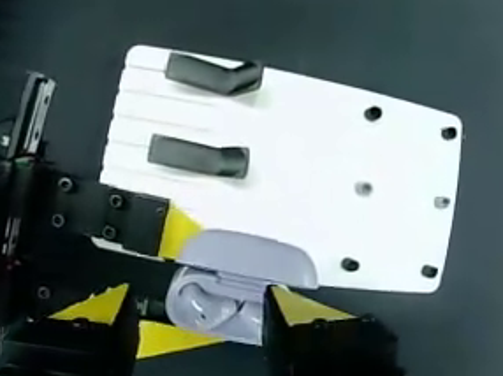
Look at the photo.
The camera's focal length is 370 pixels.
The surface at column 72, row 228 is 15.0 centimetres above the tabletop.
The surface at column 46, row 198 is 15.1 centimetres above the tabletop.
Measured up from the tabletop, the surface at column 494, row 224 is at 0.0 centimetres.
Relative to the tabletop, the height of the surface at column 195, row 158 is 3.4 centimetres.
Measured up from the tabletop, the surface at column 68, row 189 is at 15.3 centimetres.
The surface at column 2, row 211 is 15.8 centimetres above the tabletop.
